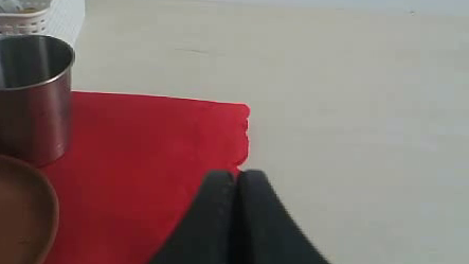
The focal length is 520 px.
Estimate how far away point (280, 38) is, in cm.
61.5
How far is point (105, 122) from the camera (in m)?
0.433
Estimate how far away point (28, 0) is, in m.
0.639
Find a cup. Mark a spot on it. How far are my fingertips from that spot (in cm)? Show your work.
Where the fingertips would meet: pixel (239, 209), depth ~ 12.0 cm
Cup: pixel (18, 75), depth ~ 40.9 cm
Forward = object depth - fingertip depth = 40.9 - 12.0 = 28.9 cm
Right of the fingertips ~ -16.9 cm
Down from the fingertips ~ -2.4 cm
Total distance = sqrt(forward**2 + right**2 + down**2) = sqrt(28.9**2 + (-16.9)**2 + (-2.4)**2) = 33.6 cm
